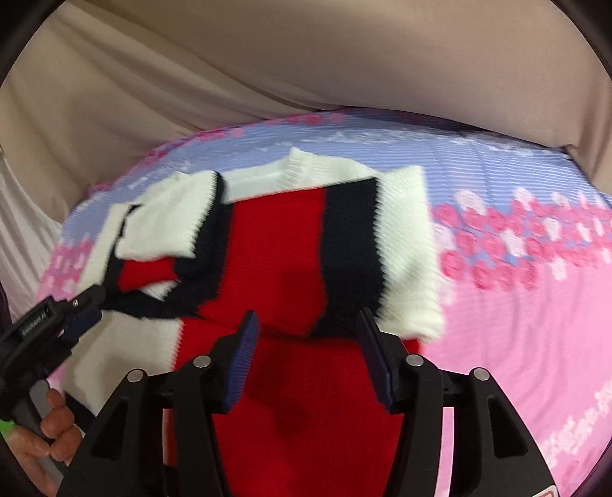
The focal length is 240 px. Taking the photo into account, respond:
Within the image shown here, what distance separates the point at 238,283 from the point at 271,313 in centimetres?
4.4

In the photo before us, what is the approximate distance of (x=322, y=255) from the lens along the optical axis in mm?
201

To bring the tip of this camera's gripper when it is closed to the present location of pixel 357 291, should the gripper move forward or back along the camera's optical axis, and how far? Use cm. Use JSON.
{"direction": "forward", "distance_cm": 5.2}

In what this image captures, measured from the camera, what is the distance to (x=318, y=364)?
6.41 inches

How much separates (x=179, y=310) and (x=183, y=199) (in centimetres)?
14.1

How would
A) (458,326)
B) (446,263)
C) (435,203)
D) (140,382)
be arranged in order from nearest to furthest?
(140,382) < (458,326) < (446,263) < (435,203)

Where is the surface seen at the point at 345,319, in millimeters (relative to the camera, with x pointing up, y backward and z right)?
(-47, -173, 28)

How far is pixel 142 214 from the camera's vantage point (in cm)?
29.0

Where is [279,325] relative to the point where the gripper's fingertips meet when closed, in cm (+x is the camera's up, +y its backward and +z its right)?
(-1.7, -5.1, -2.3)

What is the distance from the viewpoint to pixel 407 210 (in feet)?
0.68

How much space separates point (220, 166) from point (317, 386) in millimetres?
318

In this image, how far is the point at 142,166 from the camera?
0.44 m

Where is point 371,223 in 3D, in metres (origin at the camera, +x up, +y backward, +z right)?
(0.031, -0.206, 0.057)

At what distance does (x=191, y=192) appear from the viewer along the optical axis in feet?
0.87

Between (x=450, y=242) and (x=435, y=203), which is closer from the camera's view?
(x=450, y=242)

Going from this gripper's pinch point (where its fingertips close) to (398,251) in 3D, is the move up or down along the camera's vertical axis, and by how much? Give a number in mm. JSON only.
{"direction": "up", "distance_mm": 42}

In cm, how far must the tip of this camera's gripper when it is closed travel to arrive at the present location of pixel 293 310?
5.7

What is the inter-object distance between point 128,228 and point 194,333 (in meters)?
0.22

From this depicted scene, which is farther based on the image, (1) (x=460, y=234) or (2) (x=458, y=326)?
(1) (x=460, y=234)

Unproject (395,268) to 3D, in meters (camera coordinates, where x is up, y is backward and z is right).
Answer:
(-0.009, -0.182, 0.071)

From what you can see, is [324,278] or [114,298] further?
[114,298]

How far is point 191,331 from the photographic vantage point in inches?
7.64

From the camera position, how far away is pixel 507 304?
0.519 feet

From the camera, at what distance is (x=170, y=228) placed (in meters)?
0.24

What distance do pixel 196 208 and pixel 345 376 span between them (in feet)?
0.74

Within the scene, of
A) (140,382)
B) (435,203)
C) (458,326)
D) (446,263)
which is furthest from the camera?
(435,203)

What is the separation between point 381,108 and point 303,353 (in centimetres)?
37.7
